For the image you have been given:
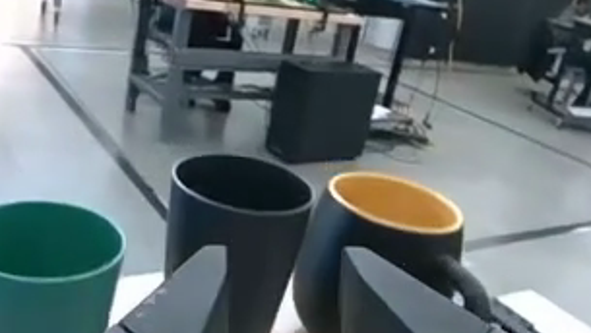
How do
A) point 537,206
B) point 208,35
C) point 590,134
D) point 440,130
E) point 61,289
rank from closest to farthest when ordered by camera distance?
point 61,289
point 208,35
point 537,206
point 440,130
point 590,134

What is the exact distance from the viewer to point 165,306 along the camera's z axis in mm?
79

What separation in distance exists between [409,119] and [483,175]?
0.874 meters

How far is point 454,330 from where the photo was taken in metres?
0.077

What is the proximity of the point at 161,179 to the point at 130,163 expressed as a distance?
224 millimetres

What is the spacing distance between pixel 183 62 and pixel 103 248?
346.0 cm

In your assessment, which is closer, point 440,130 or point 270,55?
point 270,55

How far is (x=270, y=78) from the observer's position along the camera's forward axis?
15.061 ft

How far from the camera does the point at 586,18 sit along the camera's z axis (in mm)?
6180

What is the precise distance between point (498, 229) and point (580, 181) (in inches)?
64.23

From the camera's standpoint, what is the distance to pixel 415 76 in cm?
623.6

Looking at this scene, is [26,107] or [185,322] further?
[26,107]

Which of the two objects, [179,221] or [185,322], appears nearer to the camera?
[185,322]

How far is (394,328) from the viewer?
81mm

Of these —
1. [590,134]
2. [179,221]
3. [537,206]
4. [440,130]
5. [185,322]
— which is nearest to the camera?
[185,322]

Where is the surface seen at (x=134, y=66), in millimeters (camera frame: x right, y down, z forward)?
(-1100, -679, 4192)

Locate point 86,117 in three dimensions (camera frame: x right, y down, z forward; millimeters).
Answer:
(-1356, -320, 3949)

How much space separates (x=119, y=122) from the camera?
3904 millimetres

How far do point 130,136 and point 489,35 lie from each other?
13.261 feet

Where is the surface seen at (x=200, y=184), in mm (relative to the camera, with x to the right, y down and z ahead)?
(-54, 10, 350)

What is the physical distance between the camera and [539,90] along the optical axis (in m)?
7.211

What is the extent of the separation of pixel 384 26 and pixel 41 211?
5.265 m

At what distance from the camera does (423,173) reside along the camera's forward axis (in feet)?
14.304
